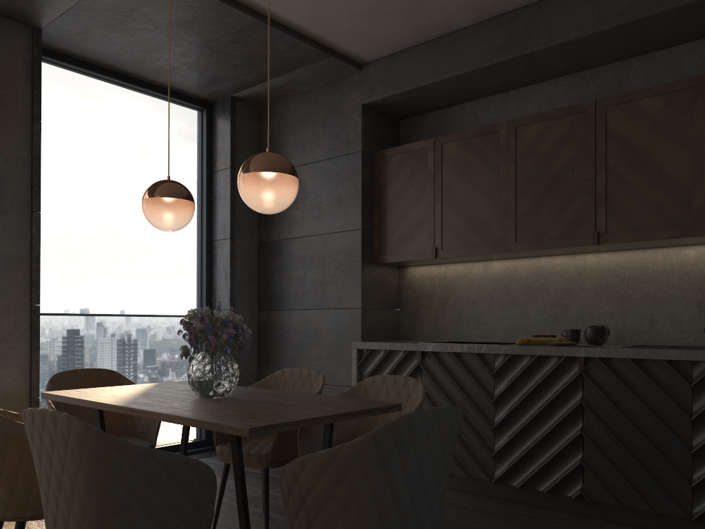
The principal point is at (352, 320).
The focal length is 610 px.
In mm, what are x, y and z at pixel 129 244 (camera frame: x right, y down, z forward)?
(-1740, -594, 4751)

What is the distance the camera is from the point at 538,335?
12.9ft

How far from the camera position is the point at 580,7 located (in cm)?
354

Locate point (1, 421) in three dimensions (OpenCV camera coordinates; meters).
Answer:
(-1.19, 0.34, 2.06)

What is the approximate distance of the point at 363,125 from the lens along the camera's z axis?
4.63 m

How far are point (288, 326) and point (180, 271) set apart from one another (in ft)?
3.33

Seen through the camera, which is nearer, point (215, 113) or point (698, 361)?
point (698, 361)

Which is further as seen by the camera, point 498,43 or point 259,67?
point 259,67

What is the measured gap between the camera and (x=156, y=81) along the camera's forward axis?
4.83m

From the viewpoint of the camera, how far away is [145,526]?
1.76 meters

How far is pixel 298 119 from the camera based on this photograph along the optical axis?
5067 millimetres

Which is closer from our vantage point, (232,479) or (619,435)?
(619,435)

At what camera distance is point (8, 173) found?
384cm

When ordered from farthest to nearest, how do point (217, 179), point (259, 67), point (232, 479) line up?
point (217, 179) → point (259, 67) → point (232, 479)

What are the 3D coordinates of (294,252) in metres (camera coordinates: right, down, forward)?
(-0.49, -0.57, 5.09)

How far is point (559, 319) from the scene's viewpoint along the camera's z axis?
410cm

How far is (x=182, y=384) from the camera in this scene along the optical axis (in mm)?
3126

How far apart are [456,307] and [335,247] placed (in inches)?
41.2

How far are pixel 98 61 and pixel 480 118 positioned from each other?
284 cm

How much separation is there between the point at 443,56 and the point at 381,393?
98.6 inches

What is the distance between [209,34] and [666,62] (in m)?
2.89

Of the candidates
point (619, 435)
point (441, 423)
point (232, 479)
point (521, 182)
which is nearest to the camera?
point (441, 423)

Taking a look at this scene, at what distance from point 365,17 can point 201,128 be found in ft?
6.42
